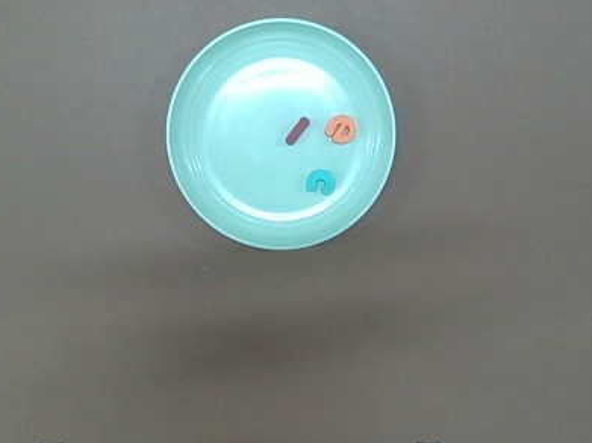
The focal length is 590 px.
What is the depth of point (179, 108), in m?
0.504
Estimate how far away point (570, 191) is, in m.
0.544
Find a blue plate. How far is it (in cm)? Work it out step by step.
Position in the image: (280, 114)
Edges: (280, 18), (280, 248)
Apparent span = 248 - 18 = 230 px
Actual span ~ 19.8 cm
Distance = focal length * actual span / apparent span = 590 * 19.8 / 230 = 50.8 cm
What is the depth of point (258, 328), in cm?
56.3
